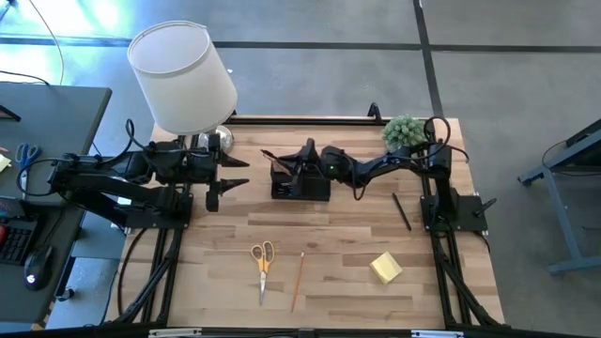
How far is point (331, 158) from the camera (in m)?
0.838
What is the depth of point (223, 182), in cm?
70.9
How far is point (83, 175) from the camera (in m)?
0.707
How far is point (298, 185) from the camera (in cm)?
88.8
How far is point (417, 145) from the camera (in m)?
0.749
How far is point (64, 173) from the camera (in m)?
0.696
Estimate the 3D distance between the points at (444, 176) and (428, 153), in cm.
6.6
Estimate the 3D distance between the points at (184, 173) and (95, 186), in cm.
30.6
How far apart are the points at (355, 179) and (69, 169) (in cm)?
72.1
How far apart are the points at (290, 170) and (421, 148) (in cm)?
39.7
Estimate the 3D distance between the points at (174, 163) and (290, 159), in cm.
40.6
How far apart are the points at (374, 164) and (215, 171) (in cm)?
42.2
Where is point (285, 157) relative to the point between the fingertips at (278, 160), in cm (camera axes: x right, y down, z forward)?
2.5, -0.9, -0.9
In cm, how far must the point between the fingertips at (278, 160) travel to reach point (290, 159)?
4.1
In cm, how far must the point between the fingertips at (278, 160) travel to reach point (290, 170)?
5.4
